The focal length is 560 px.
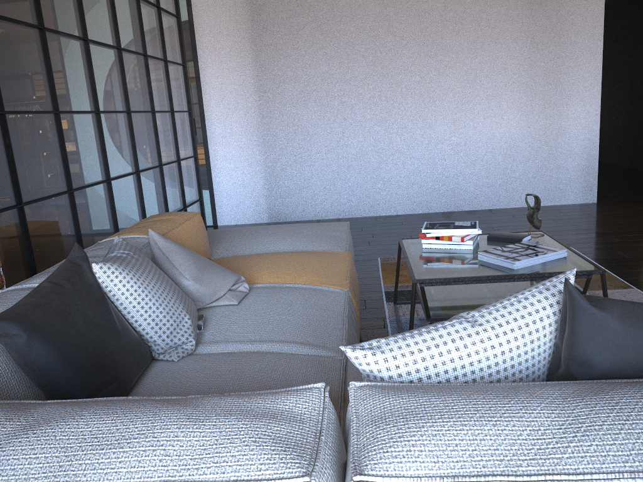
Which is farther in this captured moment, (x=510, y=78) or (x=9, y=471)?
(x=510, y=78)

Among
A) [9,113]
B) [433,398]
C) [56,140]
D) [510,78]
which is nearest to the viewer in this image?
[433,398]

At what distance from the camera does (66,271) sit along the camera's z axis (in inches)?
60.8

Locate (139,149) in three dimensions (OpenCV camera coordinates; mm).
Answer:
(-1177, -613, 3593)

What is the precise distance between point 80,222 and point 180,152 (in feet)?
5.73

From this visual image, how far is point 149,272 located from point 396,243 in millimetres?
3095

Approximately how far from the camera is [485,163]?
5672 millimetres

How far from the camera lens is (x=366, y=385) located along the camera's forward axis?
0.93 metres

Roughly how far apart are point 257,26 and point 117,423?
526cm

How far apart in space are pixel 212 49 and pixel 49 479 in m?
5.38

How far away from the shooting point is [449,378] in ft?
3.18

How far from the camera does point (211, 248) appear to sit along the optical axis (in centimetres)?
323

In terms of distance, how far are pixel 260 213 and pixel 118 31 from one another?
2.81m

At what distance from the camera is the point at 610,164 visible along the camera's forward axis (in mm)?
8624

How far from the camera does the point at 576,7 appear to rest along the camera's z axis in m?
5.28

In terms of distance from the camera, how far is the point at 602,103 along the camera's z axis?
29.1ft

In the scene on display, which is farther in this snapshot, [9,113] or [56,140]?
[56,140]

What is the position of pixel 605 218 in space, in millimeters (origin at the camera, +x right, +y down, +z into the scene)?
(2515, -230, 4939)

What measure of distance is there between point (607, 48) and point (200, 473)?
380 inches

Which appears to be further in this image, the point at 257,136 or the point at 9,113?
the point at 257,136

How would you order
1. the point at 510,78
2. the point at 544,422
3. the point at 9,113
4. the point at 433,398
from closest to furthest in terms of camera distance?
1. the point at 544,422
2. the point at 433,398
3. the point at 9,113
4. the point at 510,78

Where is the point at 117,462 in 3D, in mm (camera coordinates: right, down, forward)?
(-281, 301, 766)

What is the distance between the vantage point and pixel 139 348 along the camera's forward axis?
1597 mm
